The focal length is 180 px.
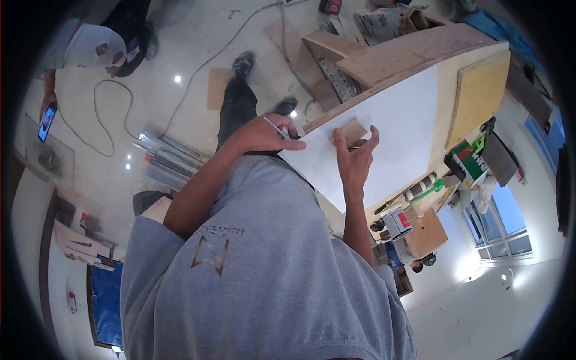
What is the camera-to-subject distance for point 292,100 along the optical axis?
1173 mm

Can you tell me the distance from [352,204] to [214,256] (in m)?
0.31

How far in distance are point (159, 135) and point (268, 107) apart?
799mm

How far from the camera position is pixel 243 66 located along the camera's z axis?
2.745 feet

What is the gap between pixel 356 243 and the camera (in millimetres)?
408

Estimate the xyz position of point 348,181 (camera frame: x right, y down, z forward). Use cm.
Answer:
(12.8, -1.8, 39.6)

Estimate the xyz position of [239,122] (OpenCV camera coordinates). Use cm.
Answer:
(-16.3, -21.2, 54.3)

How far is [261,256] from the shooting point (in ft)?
0.65

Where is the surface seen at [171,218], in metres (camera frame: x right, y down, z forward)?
(-0.220, 0.052, 0.282)

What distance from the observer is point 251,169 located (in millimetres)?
444

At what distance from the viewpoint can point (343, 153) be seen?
0.40 m

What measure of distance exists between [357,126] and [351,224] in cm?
22.9

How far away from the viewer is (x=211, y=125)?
1128 mm

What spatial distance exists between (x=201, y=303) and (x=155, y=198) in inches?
49.13

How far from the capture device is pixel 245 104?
23.38 inches

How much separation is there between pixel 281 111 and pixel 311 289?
115.0 centimetres

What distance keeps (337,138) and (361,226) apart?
0.21 m

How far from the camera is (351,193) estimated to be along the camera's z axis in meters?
0.40
